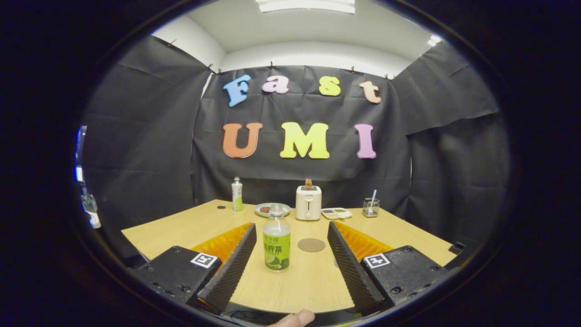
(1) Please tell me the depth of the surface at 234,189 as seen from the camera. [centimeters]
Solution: 75.7 centimeters
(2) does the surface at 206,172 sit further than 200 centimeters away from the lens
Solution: no
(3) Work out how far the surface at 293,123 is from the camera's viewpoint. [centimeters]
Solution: 104.5 centimeters
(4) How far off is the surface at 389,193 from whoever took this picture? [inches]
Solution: 37.6 inches
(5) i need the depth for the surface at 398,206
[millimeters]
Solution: 938 millimeters
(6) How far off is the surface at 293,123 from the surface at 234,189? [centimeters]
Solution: 67.3 centimeters
